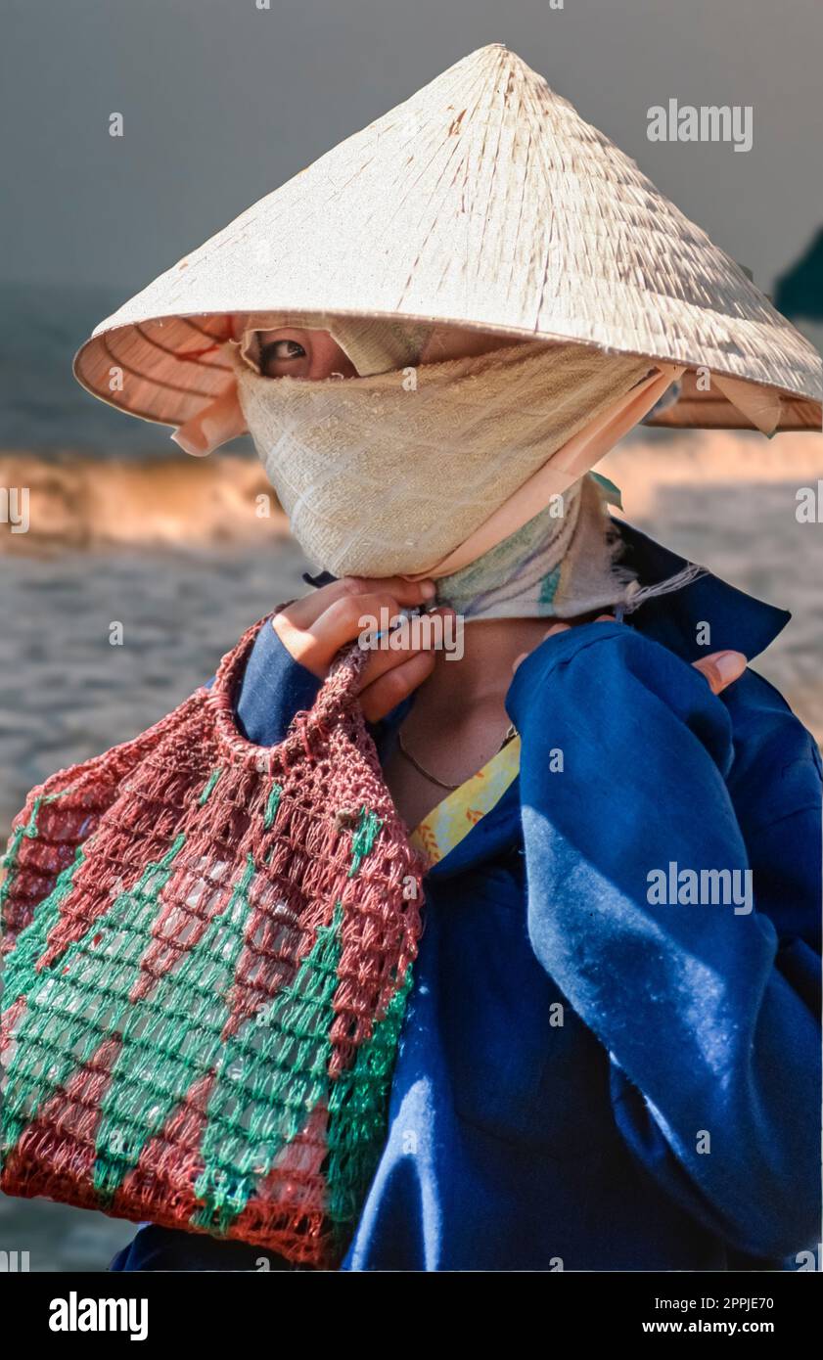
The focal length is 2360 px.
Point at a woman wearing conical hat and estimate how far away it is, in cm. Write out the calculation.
Position in the image: (524, 673)
Edge pixels: (419, 93), (648, 1264)
Span in pixels = sqrt((648 - 419)^2 + (1264 - 93)^2) = 1193 px
True span: about 62.8 cm
Depth = focal length * true span / span in pixels = 2360 * 62.8 / 1193 = 124.2 cm
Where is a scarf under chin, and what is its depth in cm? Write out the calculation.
Position in the image: (555, 566)
Edge pixels: (438, 593), (702, 568)
Span in pixels = sqrt((702 - 438)^2 + (593 - 568)^2) = 265 px
True span: about 14.8 cm
Depth = focal length * true span / span in pixels = 2360 * 14.8 / 265 = 131.8 cm
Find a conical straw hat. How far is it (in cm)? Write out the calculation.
Position in the image: (467, 256)
Edge pixels: (124, 305), (739, 267)
Span in pixels = sqrt((739 - 124)^2 + (305 - 267)^2) = 616 px
True span: about 32.7 cm
Depth = focal length * true span / span in pixels = 2360 * 32.7 / 616 = 125.3 cm
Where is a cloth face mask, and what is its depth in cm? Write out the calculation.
Position in the image: (418, 448)
Edge pixels: (275, 488), (642, 379)
Span in pixels = sqrt((642 - 275)^2 + (488 - 379)^2) = 383 px
True span: about 20.7 cm
Depth = focal length * true span / span in pixels = 2360 * 20.7 / 383 = 127.6 cm
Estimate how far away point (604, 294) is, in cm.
120.9
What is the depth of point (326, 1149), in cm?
121.8
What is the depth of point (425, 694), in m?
1.364
